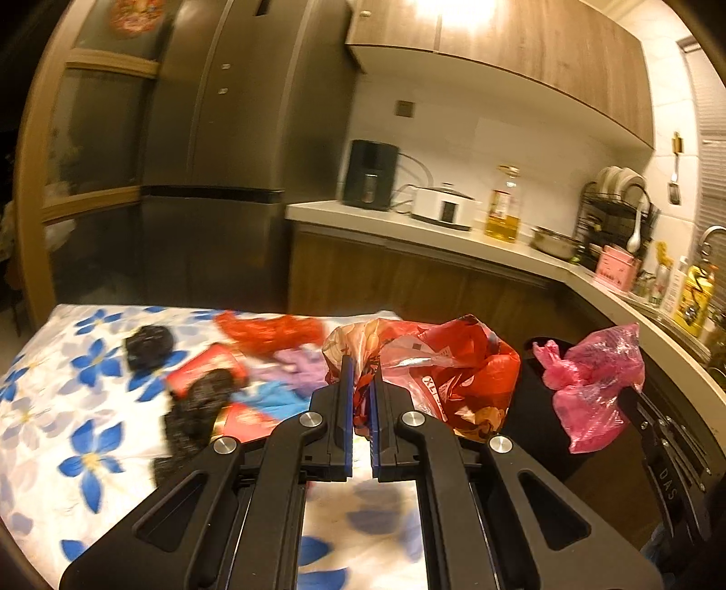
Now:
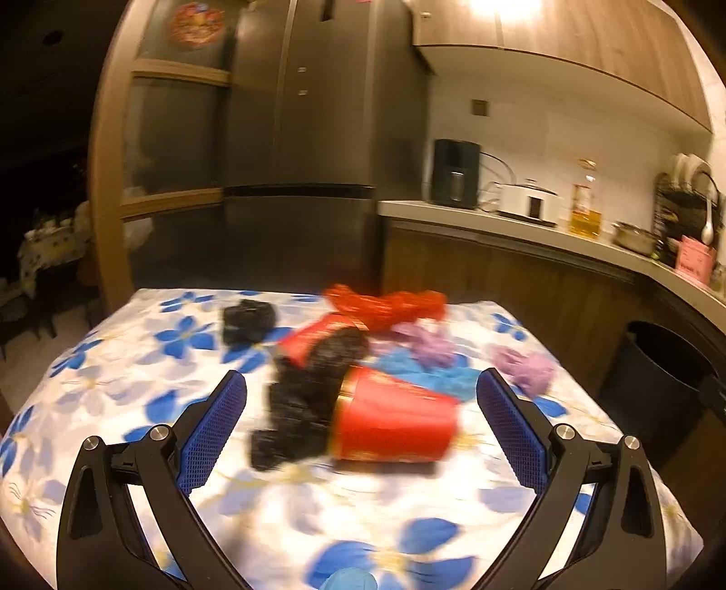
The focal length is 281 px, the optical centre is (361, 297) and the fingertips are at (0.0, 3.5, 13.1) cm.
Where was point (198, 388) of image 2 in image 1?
[109, 417]
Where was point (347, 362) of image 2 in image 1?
[218, 404]
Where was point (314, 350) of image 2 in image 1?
[190, 392]
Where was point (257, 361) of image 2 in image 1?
[156, 388]
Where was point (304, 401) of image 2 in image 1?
[187, 436]
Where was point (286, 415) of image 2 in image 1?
[175, 448]
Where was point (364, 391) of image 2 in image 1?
[232, 430]
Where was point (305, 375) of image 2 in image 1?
[186, 413]
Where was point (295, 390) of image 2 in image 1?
[180, 426]
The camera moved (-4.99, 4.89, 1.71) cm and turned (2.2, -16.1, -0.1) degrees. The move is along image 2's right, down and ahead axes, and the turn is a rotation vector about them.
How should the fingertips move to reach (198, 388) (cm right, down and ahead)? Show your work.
Same point in image 1: (109, 417)
Lens distortion: too large to triangulate
Estimated depth ~ 24.2 cm
Right of the camera ~ -16.7 cm
Down from the camera ~ 9.3 cm
From the fingertips = (right, down, depth) - fingertips = (-16.7, 9.3, 24.2) - (0.0, 3.5, 13.1) = (-16.7, 5.8, 11.1) cm
Between the fingers? no
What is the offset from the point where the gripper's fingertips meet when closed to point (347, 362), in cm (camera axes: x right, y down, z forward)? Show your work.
Same point in image 1: (218, 404)
Lens distortion: too large to triangulate
Estimated depth ~ 20.3 cm
Right of the camera = (x - centre x) * depth / focal length = (347 - 361) * 20.3 / 281 = -1.0 cm
Down from the camera = (y - centre y) * depth / focal length = (362 - 297) * 20.3 / 281 = 4.7 cm
From the fingertips = (right, down, depth) - fingertips = (-1.0, 4.7, 20.3) - (0.0, 3.5, 13.1) = (-1.0, 1.2, 7.2) cm
Between the fingers? no
